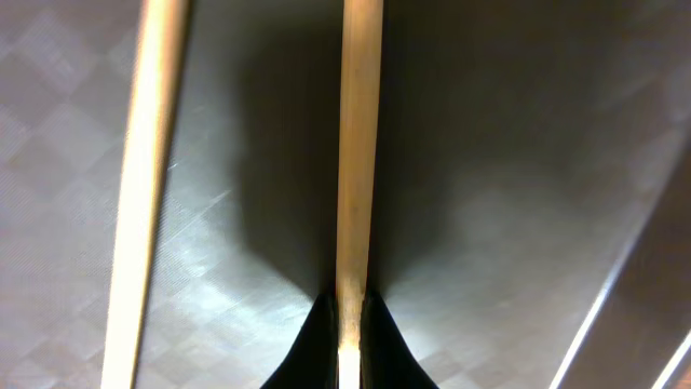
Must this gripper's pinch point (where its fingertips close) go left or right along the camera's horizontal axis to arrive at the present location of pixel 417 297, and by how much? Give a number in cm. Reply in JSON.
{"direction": "right", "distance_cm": 2.1}

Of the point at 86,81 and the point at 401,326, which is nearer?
the point at 86,81

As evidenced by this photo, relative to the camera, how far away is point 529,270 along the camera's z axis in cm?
9.4

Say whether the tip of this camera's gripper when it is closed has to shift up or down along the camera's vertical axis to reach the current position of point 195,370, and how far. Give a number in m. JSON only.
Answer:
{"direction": "down", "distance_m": 0.020}

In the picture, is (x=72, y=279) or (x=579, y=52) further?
(x=72, y=279)

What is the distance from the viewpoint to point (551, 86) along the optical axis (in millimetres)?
76

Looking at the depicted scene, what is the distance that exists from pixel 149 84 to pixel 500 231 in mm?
90

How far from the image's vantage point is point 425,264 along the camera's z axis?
93mm

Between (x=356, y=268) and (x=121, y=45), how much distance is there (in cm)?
7.3

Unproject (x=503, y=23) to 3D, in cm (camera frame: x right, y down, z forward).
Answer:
(3.3, -3.5, 7.1)

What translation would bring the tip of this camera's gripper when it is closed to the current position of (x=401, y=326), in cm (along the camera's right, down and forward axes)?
(1.7, 0.4, 0.7)

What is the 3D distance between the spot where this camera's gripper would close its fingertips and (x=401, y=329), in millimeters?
19

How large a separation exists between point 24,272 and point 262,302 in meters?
0.065

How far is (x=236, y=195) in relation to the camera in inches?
3.36

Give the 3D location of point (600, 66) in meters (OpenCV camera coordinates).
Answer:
(0.055, -0.027, 0.074)

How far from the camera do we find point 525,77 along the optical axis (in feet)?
0.246

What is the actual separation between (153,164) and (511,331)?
10.7cm

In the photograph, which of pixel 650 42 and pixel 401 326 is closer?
pixel 650 42

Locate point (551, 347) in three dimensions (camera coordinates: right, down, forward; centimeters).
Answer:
(6.3, 4.7, 10.5)

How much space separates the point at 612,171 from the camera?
0.273ft

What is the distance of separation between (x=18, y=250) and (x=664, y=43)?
0.525ft

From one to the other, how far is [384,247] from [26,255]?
9.5cm

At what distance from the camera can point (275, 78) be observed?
0.246 ft

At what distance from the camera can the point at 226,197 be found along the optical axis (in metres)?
0.086

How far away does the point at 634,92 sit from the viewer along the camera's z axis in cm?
7.6
